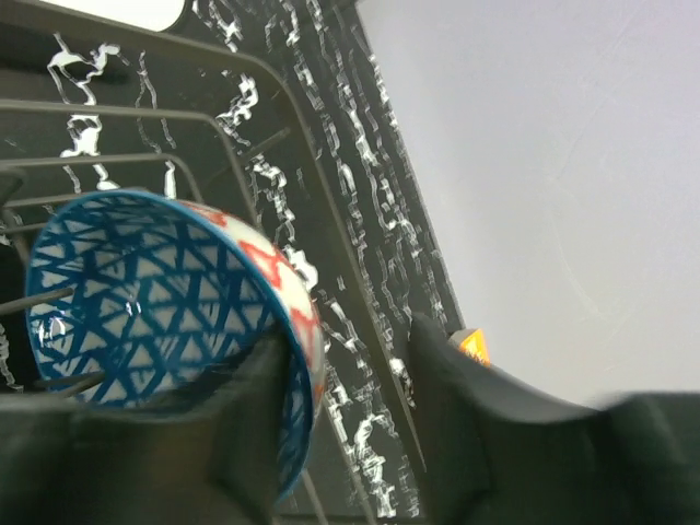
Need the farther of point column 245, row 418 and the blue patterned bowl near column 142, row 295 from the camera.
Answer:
the blue patterned bowl near column 142, row 295
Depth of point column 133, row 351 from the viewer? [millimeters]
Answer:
about 170 millimeters
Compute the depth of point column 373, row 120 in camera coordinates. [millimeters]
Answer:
about 495 millimeters
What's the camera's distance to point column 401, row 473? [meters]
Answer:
about 0.375 meters
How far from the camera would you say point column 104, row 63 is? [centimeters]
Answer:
about 24.5 centimeters
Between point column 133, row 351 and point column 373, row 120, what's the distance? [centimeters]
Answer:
about 39.9 centimeters
